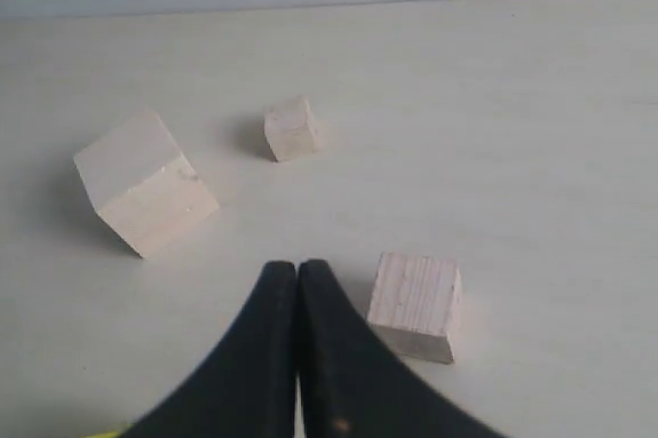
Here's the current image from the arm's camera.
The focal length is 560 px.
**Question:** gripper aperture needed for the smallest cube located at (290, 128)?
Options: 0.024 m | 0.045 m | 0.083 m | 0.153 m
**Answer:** 0.045 m

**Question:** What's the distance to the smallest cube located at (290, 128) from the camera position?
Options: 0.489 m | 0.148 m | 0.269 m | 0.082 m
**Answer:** 0.489 m

